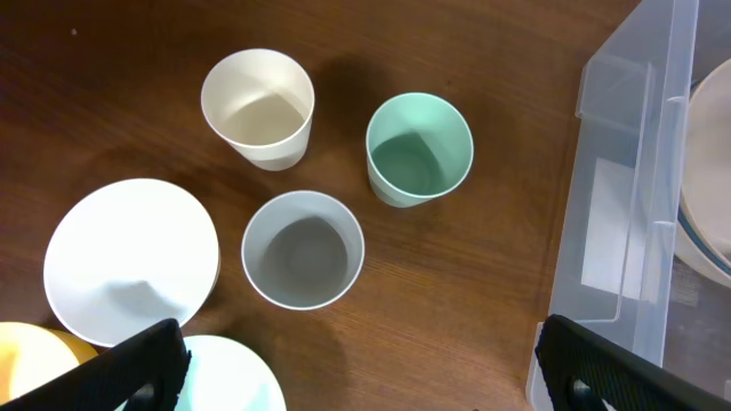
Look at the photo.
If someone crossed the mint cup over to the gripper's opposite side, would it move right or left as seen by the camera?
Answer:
left
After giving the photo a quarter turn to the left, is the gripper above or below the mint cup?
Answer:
below
